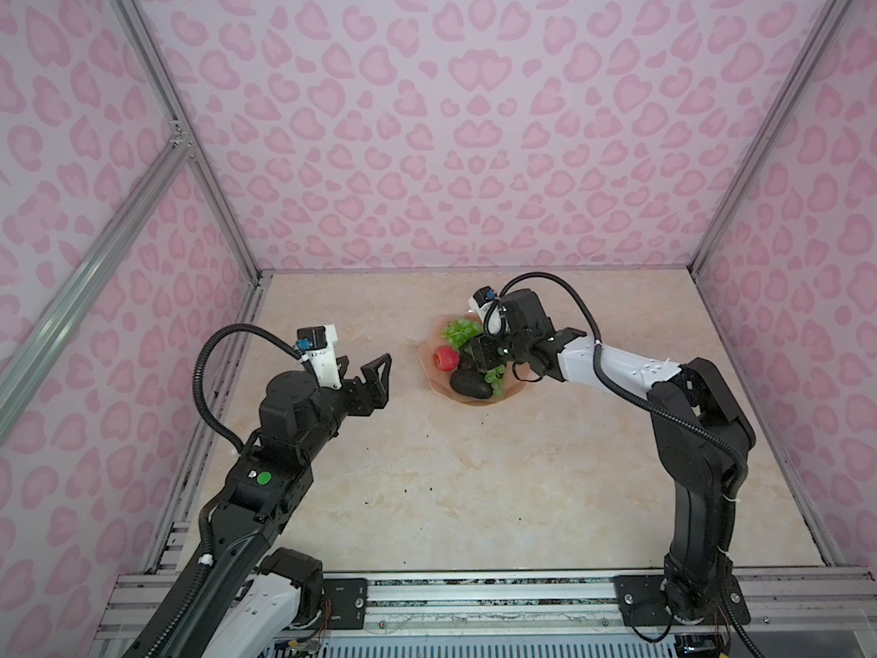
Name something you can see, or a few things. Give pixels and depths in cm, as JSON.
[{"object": "aluminium base rail", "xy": [342, 614], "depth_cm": 73.6}]
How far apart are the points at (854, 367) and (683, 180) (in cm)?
50.6
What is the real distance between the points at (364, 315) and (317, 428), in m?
0.592
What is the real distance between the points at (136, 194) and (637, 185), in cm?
102.3
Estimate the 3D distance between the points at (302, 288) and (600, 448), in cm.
81.3
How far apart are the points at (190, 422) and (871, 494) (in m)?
1.285
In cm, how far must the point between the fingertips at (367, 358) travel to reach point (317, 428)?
19.0
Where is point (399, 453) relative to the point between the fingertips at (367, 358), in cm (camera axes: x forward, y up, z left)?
16.9, -20.5, -3.3
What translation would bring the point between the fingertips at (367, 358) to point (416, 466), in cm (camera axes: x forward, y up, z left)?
15.1, -22.5, -6.8
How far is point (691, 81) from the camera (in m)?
0.902
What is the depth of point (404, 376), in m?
1.033
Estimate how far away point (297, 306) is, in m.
1.171
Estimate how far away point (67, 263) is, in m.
0.690
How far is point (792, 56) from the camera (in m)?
0.861
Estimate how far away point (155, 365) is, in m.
0.892
